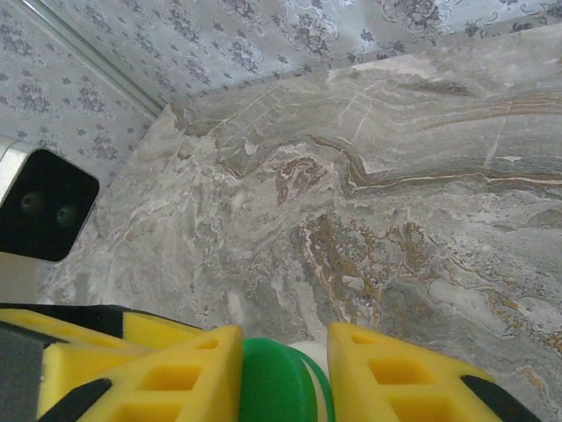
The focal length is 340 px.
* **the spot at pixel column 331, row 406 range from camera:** 9 cm
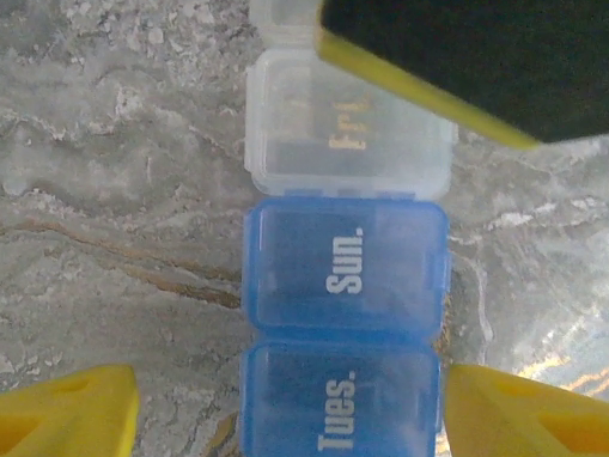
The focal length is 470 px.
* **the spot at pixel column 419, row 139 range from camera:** 9 cm
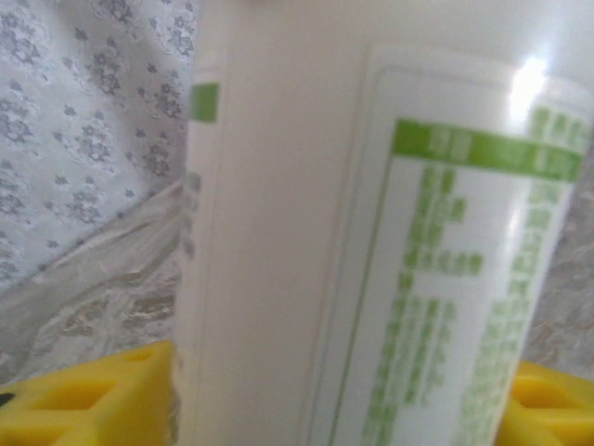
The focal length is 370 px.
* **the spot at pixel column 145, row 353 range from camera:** 8 cm
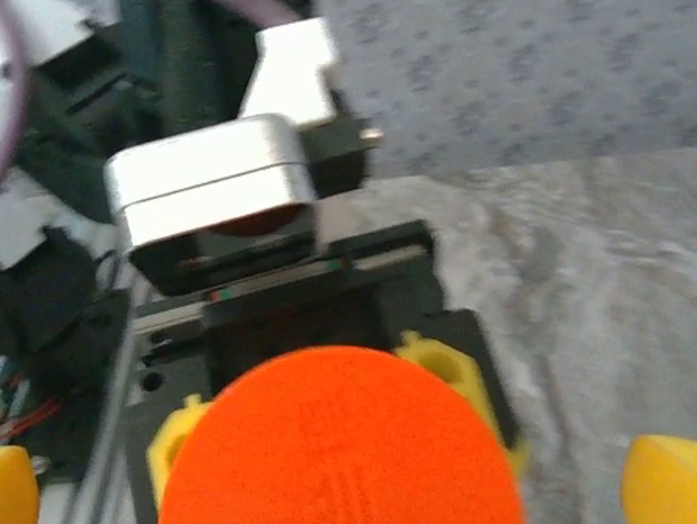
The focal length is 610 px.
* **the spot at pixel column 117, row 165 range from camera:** 13 cm
